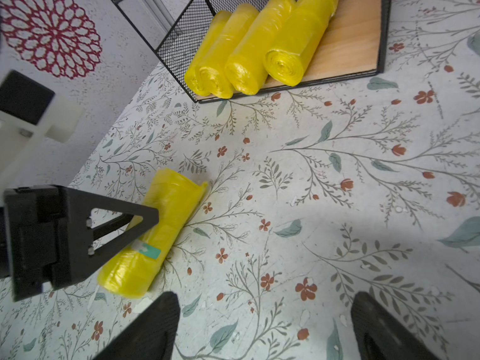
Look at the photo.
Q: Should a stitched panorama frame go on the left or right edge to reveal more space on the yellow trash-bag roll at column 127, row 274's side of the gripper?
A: Left.
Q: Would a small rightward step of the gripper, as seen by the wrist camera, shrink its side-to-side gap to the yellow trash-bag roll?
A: No.
